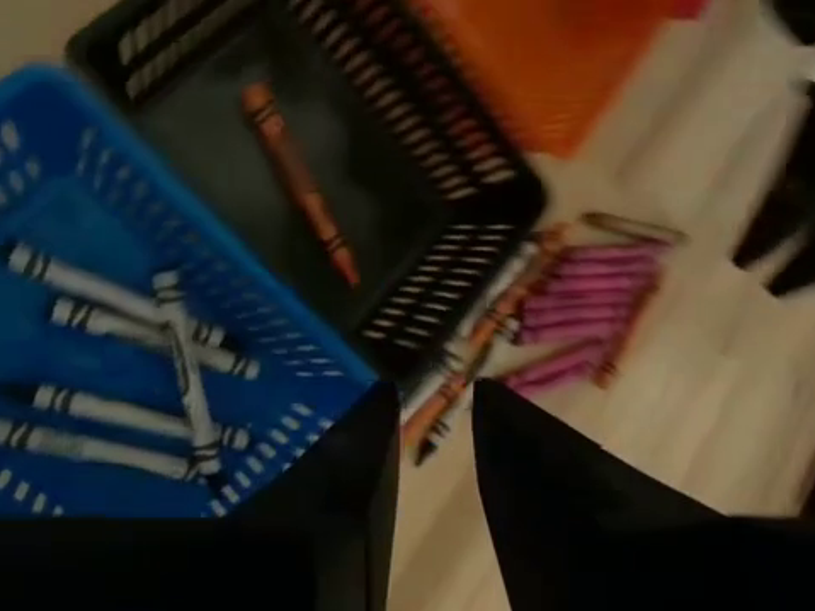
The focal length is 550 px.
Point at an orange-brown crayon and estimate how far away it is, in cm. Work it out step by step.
Pixel: (259, 102)
Opposite edges: (249, 85), (348, 283)
Apparent span = √((348 - 249)² + (283 - 85)²) = 221 px
Real span ≈ 9.0 cm
Distance from the camera = focal length · real span / apparent span = 550 · 9.0 / 221 = 22.4 cm
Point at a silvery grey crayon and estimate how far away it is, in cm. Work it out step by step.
Pixel: (167, 279)
Opposite edges: (165, 271), (212, 473)
Apparent span = √((212 - 165)² + (473 - 271)²) = 207 px
Real span ≈ 7.8 cm
Distance from the camera = focal length · real span / apparent span = 550 · 7.8 / 207 = 20.7 cm
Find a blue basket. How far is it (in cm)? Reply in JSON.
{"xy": [34, 172], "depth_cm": 18.5}
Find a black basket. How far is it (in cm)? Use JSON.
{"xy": [433, 189], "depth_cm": 26.6}
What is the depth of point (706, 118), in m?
0.37
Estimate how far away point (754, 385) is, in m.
0.40
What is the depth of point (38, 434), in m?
0.19
